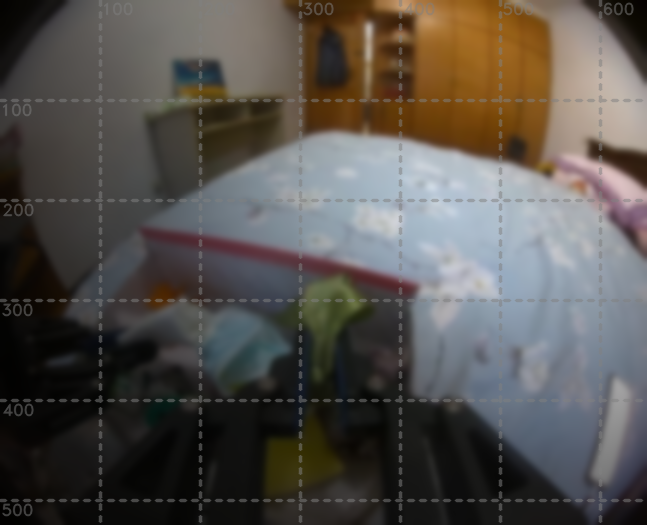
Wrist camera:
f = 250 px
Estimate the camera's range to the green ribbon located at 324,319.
about 121 millimetres
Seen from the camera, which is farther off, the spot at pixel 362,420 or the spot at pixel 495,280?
the spot at pixel 495,280
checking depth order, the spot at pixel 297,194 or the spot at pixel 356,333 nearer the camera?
the spot at pixel 356,333
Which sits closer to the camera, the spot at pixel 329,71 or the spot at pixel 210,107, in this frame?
the spot at pixel 210,107
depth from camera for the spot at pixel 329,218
about 388 millimetres
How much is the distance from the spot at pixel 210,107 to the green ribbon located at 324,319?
about 1806 millimetres
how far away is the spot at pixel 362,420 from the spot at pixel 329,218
about 347 millimetres
